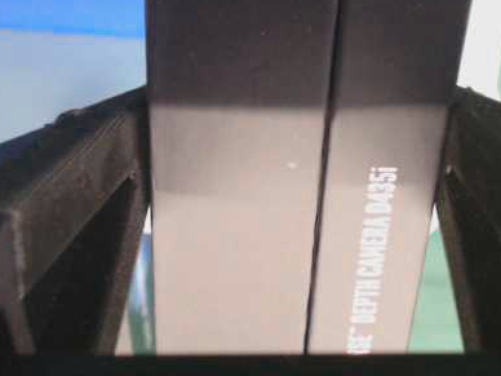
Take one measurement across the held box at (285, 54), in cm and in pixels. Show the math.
Actual span ≈ 4.5 cm
Edge pixels: (147, 54), (460, 54)
Span in pixels = 460 - 147 = 313 px
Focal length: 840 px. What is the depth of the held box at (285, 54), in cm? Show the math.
Depth = focal length · actual span / span in pixels = 840 · 4.5 / 313 = 12.1 cm
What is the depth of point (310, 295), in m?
0.151
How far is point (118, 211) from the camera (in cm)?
13.2
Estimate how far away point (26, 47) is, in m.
0.423
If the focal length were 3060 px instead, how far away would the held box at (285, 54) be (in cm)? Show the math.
Depth = focal length · actual span / span in pixels = 3060 · 4.5 / 313 = 44.0 cm
